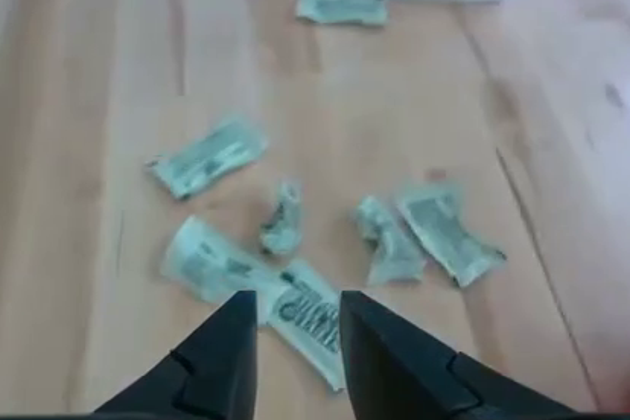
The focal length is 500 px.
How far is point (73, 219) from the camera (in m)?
0.26
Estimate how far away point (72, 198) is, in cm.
26.6
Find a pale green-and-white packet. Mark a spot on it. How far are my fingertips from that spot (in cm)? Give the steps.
Where the fingertips would meet: pixel (311, 319), depth ≈ 10.9 cm
Pale green-and-white packet: pixel (428, 204), depth ≈ 25.4 cm
Forward = object depth - fingertip depth = 25.4 - 10.9 = 14.5 cm
Right of the fingertips ≈ 7.4 cm
Down from the fingertips ≈ -3.4 cm
Total distance = sqrt(forward^2 + right^2 + down^2) = sqrt(14.5^2 + 7.4^2 + (-3.4)^2) = 16.6 cm
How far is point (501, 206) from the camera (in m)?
0.26
